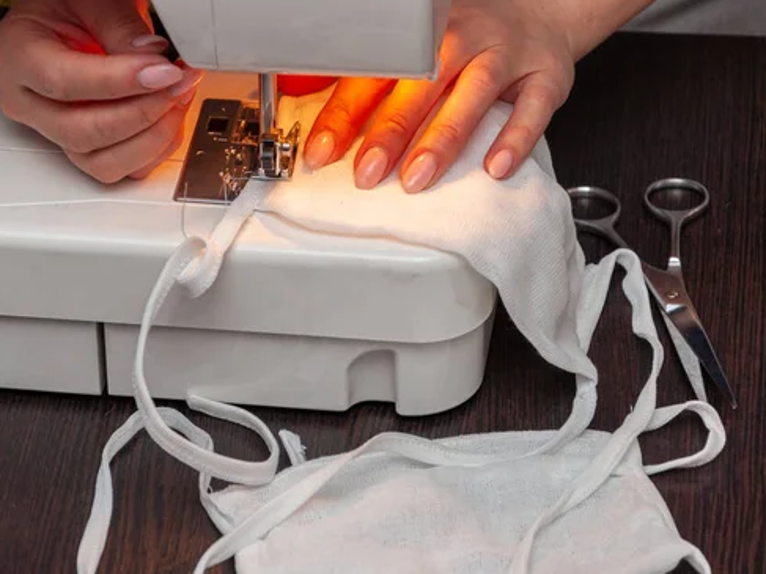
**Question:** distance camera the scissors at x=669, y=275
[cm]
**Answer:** 132.1cm from the camera.

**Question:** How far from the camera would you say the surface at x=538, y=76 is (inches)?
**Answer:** Roughly 52.0in.

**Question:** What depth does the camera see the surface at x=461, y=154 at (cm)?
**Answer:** That's 126.5cm.

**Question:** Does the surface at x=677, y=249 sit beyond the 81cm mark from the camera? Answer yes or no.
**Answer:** yes

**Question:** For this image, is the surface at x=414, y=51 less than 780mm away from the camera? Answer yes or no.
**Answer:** no

